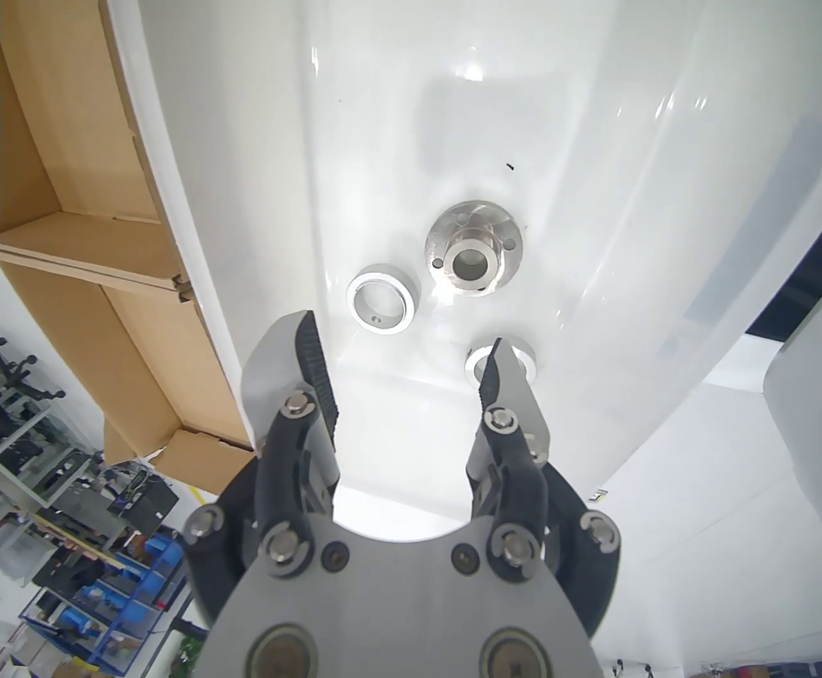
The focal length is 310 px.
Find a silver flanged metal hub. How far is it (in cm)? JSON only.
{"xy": [475, 241], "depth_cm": 15.8}
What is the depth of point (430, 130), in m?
0.155
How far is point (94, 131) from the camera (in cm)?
19.9
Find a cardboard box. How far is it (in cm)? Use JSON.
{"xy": [90, 255], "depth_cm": 19.3}
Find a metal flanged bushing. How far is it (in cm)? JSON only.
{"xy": [381, 297], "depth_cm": 22.2}
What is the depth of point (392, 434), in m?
0.320
